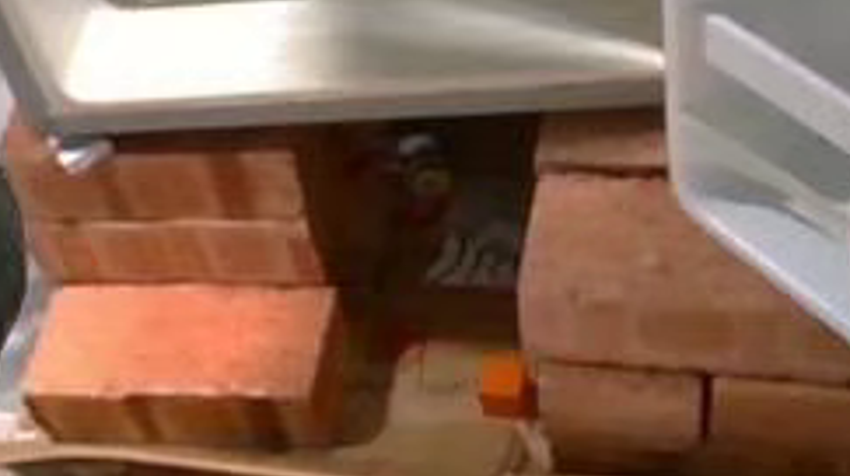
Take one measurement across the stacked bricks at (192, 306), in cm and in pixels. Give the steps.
True size ≈ 21.5 cm
Endpoints: (190, 441), (196, 133)
Size in the image = √((196 − 190)² + (441 − 133)²) = 308 px
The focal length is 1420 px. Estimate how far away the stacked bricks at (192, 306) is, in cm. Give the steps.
Depth = focal length × true size / size in the image = 1420 × 21.5 / 308 = 99.1 cm
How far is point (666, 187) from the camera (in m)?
0.83
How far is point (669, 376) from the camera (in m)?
0.81
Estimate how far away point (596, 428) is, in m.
0.85
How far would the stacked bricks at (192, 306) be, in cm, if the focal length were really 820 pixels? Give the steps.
Depth = focal length × true size / size in the image = 820 × 21.5 / 308 = 57.2 cm
